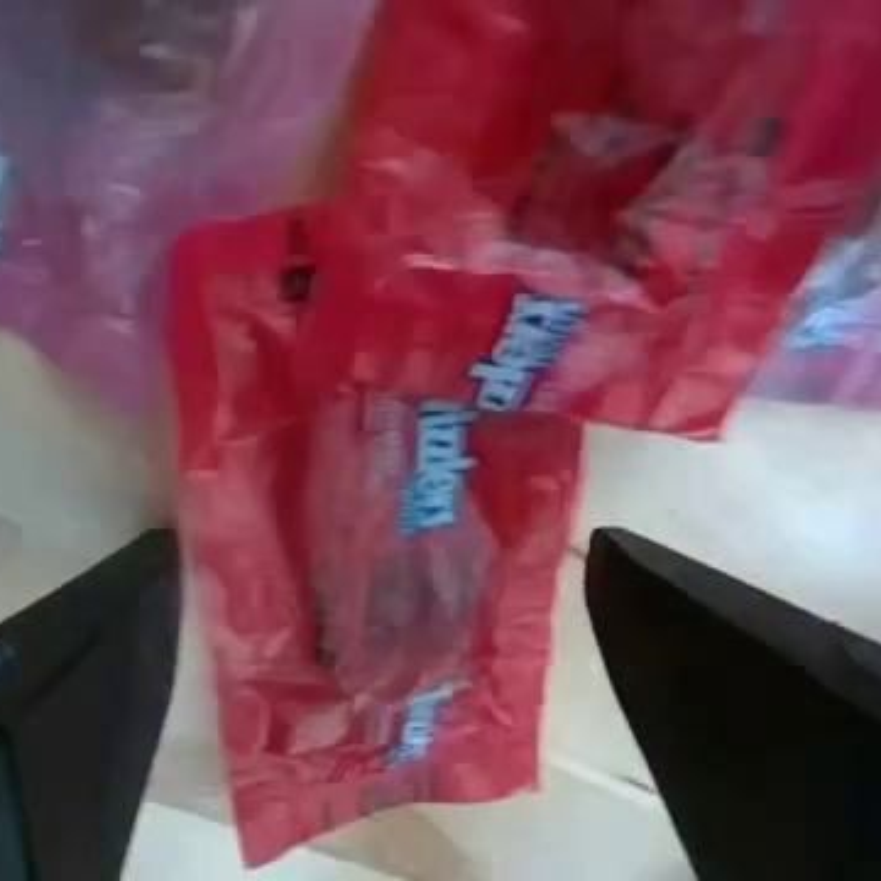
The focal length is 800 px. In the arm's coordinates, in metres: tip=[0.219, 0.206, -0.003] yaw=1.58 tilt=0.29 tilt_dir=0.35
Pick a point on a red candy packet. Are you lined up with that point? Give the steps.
Red candy packet: at (380, 505)
Going straight down, the gripper lands at: (408, 572)
Offset right in the picture ≈ -0.005 m
Offset up in the picture ≈ 0.016 m
Picture right, in the arm's axes = (cos(yaw), sin(yaw)) = (cos(1.58), sin(1.58)) = (-0.009, 1.000)
Picture up, in the arm's axes = (-sin(yaw), cos(yaw)) = (-1.000, -0.009)
Move = offset right · picture right + offset up · picture up = -0.005 · (-0.009, 1.000) + 0.016 · (-1.000, -0.009) = (-0.016, -0.005) m
Target = tip + move = (0.219, 0.206) + (-0.016, -0.005) = (0.203, 0.201) m
Length of the move = √((-0.016)² + (-0.005)²) = 0.017 m
Lined up (within 0.02 m)? 0.017 < 0.02, so yes
